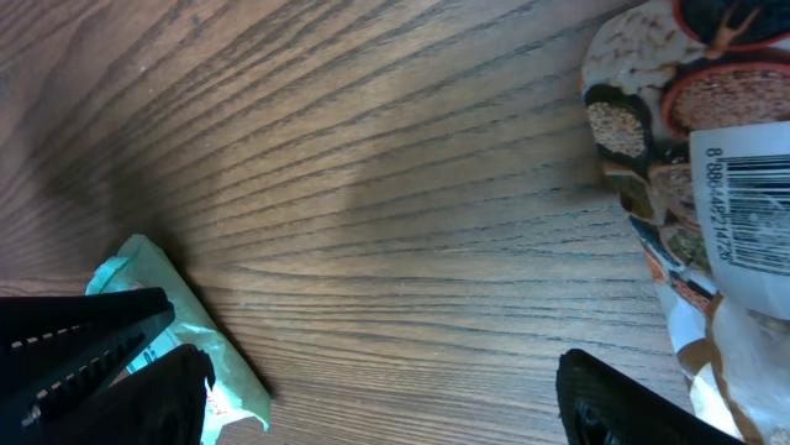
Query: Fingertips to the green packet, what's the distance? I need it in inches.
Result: 6.7
